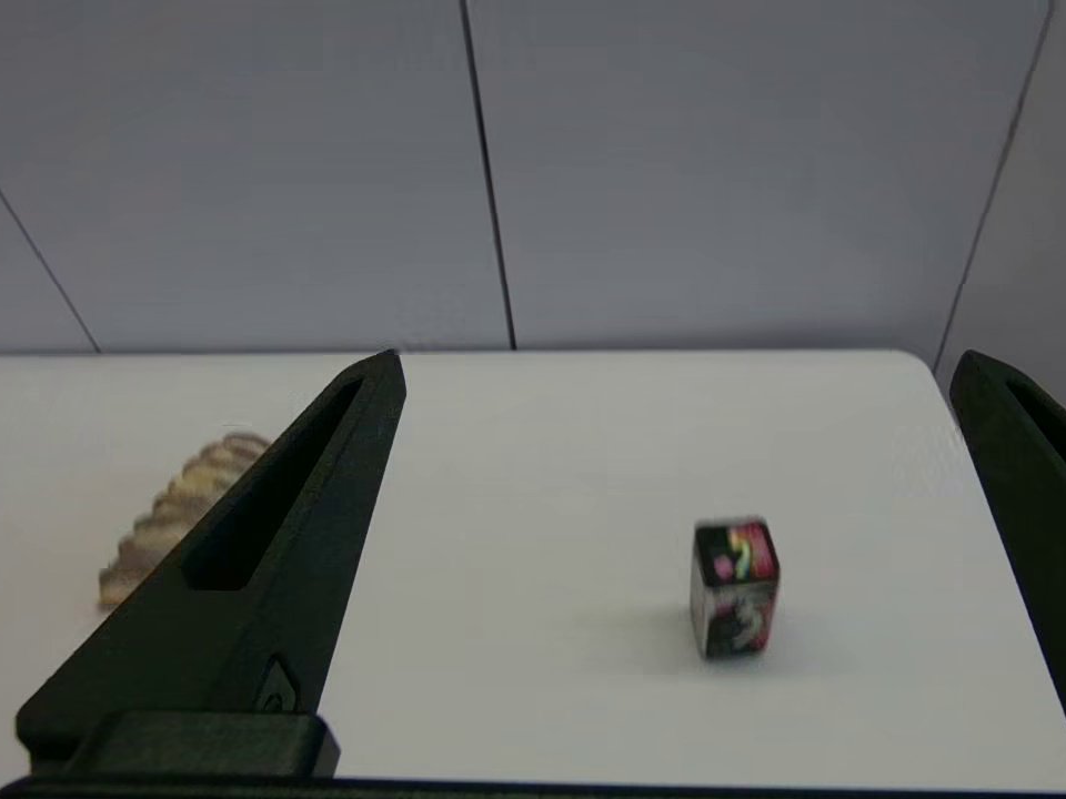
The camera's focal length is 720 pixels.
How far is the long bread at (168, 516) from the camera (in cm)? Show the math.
Physical size: about 14.3 cm
Edges: (98, 591), (248, 432)
Size in the image = sqrt((248 - 98)^2 + (591 - 432)^2) = 219 px
Distance from the camera = focal length * physical size / size in the image = 720 * 14.3 / 219 = 47.0 cm
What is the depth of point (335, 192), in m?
0.57
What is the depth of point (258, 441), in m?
0.54
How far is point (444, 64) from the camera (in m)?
0.51
